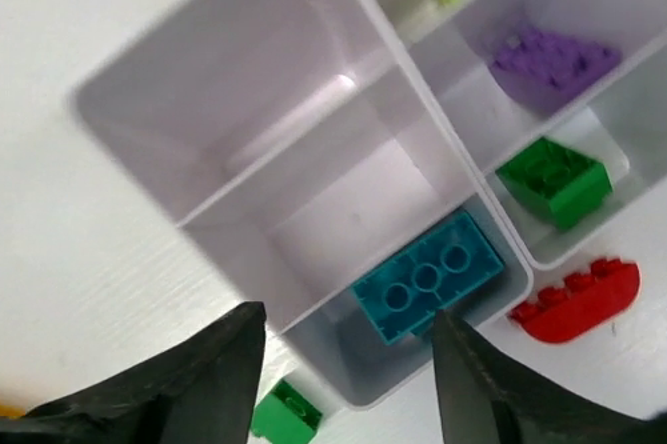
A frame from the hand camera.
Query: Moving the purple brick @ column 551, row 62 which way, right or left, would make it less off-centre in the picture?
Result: left
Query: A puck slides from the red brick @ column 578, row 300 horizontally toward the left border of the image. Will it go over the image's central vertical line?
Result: yes
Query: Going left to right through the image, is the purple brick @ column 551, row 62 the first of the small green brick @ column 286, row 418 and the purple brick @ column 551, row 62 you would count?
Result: no
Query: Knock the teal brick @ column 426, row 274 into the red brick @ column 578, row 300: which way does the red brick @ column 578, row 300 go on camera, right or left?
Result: right
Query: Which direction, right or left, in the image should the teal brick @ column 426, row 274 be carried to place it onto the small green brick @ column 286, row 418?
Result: left
